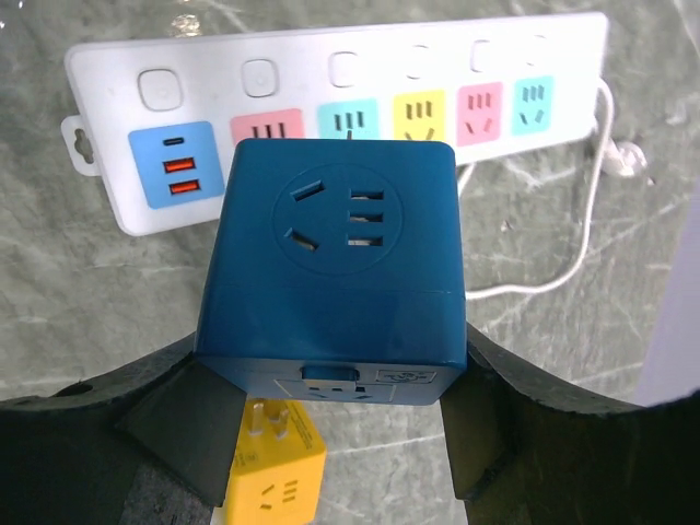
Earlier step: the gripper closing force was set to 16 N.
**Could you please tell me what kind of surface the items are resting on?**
They are on a grey, marble-patterned surface with lighter veins.

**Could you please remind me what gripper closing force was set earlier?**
It was 16 N.

**the blue cube plug adapter at 328,252, width
I need it in cm.**
5.7 cm

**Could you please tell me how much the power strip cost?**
I can't tell from the photo.

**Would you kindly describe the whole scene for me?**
A dark gripper is holding a blue cube-shaped plug adapter in front of the camera. Behind it lies a white power strip with colourful socket panels and a white cord, and a yellow cube adapter sits near the bottom of the view.

